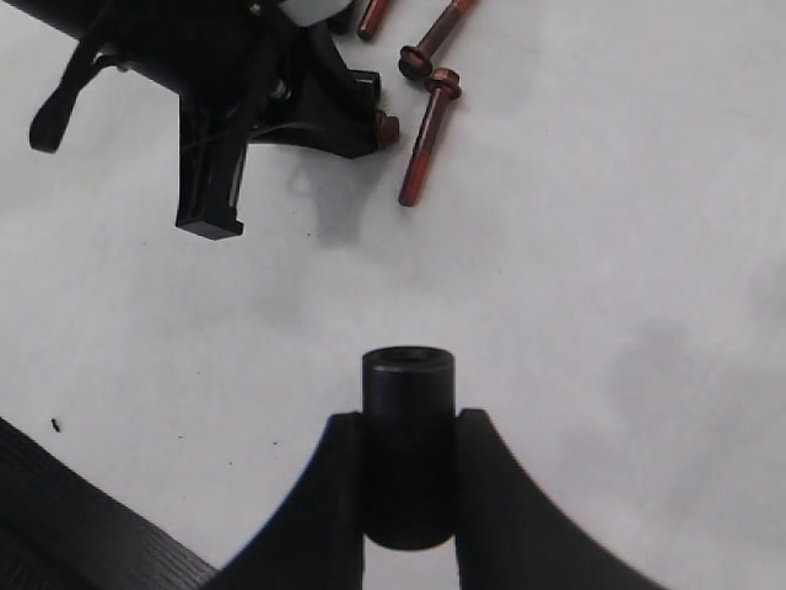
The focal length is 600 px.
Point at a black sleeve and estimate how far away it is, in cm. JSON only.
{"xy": [408, 381], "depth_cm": 10.3}
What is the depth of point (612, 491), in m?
0.267
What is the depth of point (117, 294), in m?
0.338
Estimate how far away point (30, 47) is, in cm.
39.6
